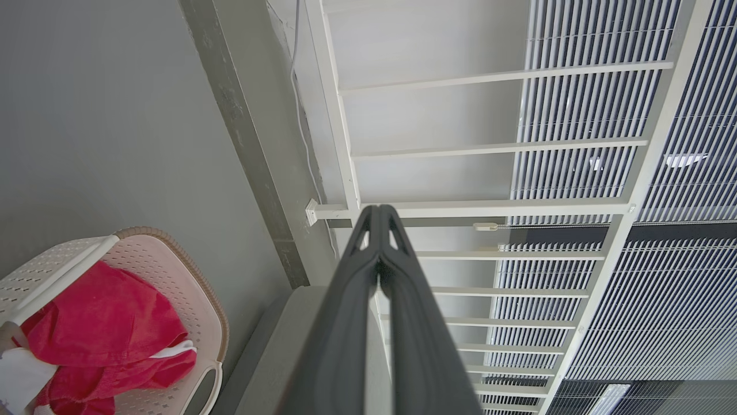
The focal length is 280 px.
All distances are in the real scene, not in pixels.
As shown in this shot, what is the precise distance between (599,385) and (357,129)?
5.762 feet

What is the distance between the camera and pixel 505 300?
1099mm

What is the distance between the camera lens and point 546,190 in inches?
35.31

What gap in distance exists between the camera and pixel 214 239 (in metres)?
0.647

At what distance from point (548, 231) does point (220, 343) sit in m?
1.042

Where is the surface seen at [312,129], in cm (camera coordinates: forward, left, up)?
(106.9, 20.9, 25.8)

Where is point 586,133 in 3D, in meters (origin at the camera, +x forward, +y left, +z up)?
(0.767, -0.605, 0.179)

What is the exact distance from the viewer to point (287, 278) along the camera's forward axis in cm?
96.3

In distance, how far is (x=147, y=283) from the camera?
40.7 centimetres

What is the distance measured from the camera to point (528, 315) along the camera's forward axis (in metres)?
1.126

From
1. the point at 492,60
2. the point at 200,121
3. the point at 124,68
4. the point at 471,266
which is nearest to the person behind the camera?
the point at 124,68

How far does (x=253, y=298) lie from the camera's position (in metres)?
0.782

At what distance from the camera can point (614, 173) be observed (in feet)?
2.741

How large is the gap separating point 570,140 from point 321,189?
83.4 centimetres

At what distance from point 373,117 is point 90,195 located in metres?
0.809

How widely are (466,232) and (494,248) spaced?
0.122m

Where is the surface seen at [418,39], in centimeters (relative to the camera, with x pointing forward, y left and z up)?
(87.2, -15.8, 49.3)

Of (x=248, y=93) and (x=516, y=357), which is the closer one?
(x=248, y=93)

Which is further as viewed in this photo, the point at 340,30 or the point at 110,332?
the point at 340,30

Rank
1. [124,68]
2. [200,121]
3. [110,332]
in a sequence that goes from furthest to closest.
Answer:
[200,121], [124,68], [110,332]

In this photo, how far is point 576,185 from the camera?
2.873ft

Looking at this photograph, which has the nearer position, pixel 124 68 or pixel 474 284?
pixel 124 68

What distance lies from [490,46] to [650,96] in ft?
1.430
